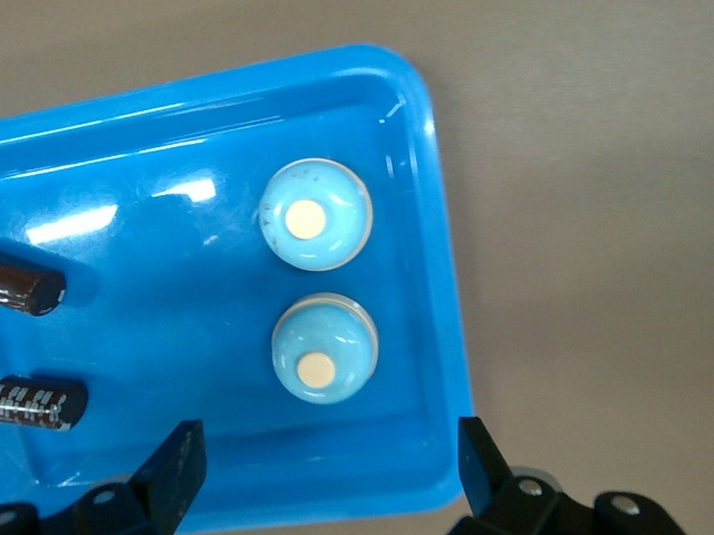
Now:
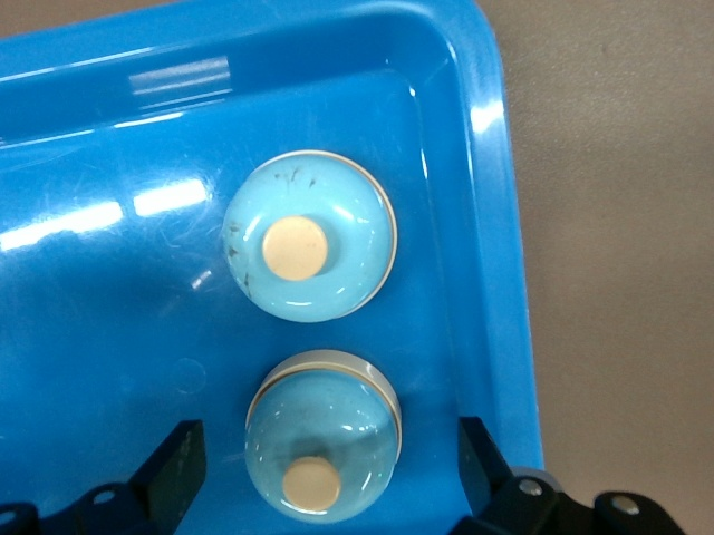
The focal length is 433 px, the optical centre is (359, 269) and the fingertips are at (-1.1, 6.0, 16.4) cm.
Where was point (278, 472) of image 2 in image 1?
[294, 363]
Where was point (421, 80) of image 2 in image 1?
[384, 113]
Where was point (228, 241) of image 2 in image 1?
[263, 216]
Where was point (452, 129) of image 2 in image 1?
[404, 146]
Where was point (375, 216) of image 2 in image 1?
[356, 201]
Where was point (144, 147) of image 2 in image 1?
[205, 156]
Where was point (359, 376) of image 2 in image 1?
[348, 308]
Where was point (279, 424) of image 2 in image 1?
[295, 334]
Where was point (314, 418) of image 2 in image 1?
[318, 330]
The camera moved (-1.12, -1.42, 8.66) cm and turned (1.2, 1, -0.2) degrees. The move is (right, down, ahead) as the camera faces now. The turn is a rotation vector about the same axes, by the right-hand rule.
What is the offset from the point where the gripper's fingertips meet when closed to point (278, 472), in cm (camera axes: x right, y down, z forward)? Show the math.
In image 1: (294, 363)
Lens distortion: small
With the camera's turn undone = (294, 363) rotated by (-1.2, -1, 0.2) degrees = (286, 373)
Parallax in y = 373 - 472 = -99 px
Pixels from centre = 373 - 269 = 104 px
Depth = (focal length * move down - pixels from centre * move ahead) / parallax = (433 * (-1.42) - 104 * 8.66) / (-99) = (-614.86 - 900.64) / (-99) = -1515.5 / (-99) = 15.3 cm
Right of the camera = (x - centre x) * depth / focal length = (278 - 359) * 15.3 / 433 = -2.9 cm
Down from the camera = (y - centre y) * depth / focal length = (472 - 269) * 15.3 / 433 = 7.2 cm
Offset = (right, down, depth) - fingertips = (-2.9, 7.2, 15.3) - (-1.1, 6.0, 16.4) = (-1.8, 1.2, -1.1) cm
Between the fingers? maybe
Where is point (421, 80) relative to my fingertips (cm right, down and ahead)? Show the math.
In image 1: (384, 113)
Lens distortion: small
With the camera's turn undone = (384, 113) rotated by (-1.2, -1, 0.2) degrees = (377, 123)
Parallax in x = 377 - 421 = -44 px
Pixels from centre = 377 - 359 = 18 px
Depth = (focal length * move right - pixels from centre * move ahead) / parallax = (433 * (-1.12) - 18 * 8.66) / (-44) = (-484.96 - 155.88) / (-44) = -640.84 / (-44) = 14.6 cm
Right of the camera = (x - centre x) * depth / focal length = (421 - 359) * 14.6 / 433 = 2.1 cm
Down from the camera = (y - centre y) * depth / focal length = (80 - 269) * 14.6 / 433 = -6.4 cm
Offset = (right, down, depth) - fingertips = (2.1, -6.4, 14.6) - (-1.1, 6.0, 16.4) = (3.2, -12.4, -1.8) cm
Between the fingers? no
